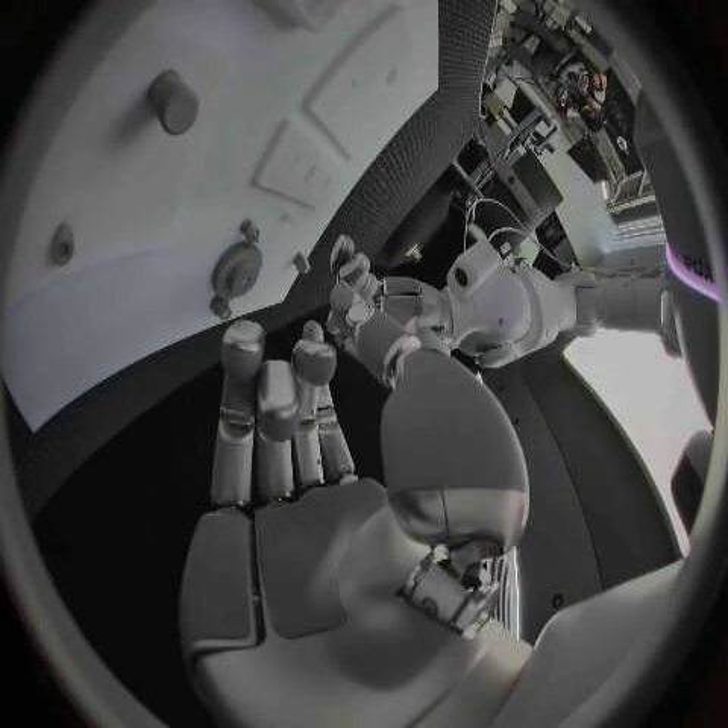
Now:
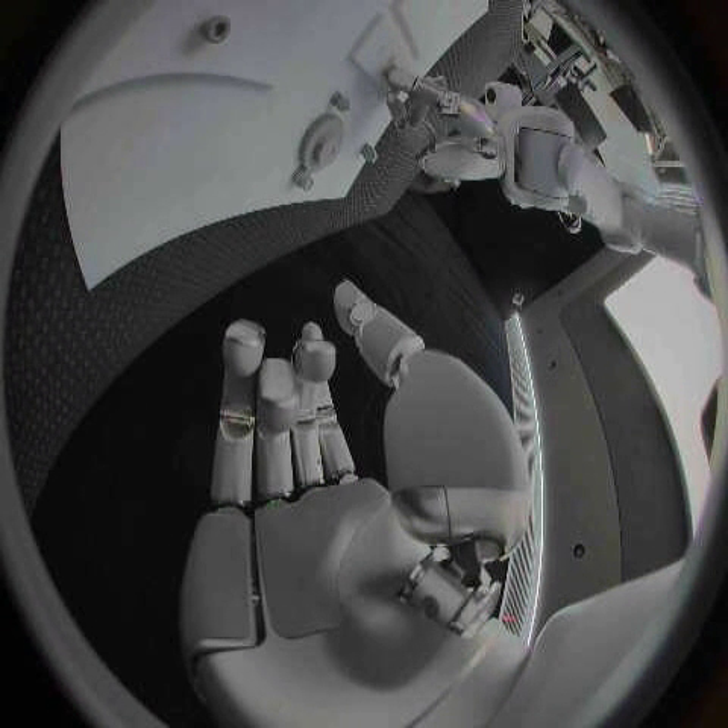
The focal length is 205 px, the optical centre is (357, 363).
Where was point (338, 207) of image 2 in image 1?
[275, 312]
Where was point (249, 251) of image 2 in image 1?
[177, 370]
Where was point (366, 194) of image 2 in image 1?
[310, 292]
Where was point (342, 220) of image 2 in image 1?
[284, 319]
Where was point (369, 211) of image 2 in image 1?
[317, 303]
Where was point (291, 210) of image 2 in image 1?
[219, 328]
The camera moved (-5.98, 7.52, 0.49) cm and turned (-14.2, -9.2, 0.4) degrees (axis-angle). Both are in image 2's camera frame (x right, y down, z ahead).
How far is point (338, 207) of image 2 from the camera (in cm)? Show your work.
In image 1: (275, 312)
Lens distortion: too large to triangulate
Depth by eye ≈ 36.4 cm
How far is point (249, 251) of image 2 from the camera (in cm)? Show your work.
In image 1: (177, 370)
Lens distortion: too large to triangulate
Depth by eye ≈ 23.9 cm
